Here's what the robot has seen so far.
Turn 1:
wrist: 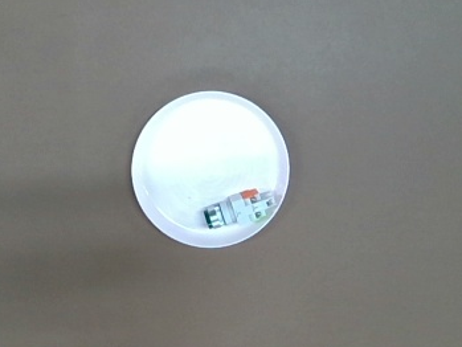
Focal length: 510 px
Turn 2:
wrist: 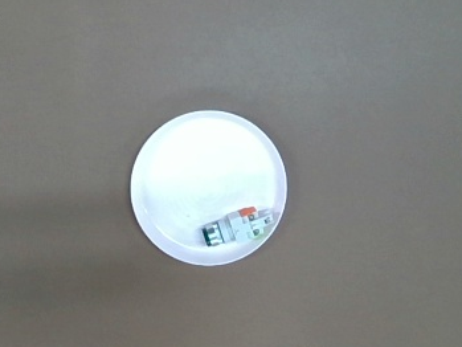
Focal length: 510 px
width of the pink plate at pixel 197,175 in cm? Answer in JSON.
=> {"value_cm": 18.6}
